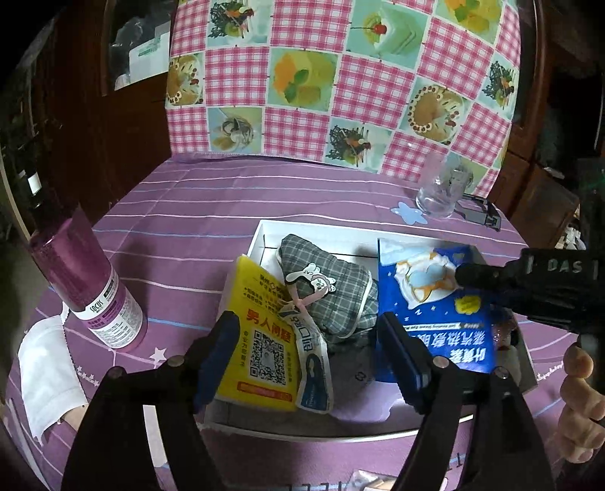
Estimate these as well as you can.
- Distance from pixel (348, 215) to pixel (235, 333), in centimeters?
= 26.4
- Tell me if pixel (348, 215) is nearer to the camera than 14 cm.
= No.
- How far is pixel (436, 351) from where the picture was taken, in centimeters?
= 13.2
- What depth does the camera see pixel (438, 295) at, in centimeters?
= 16.2
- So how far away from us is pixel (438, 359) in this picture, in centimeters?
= 7.2
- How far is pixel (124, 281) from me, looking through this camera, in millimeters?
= 208
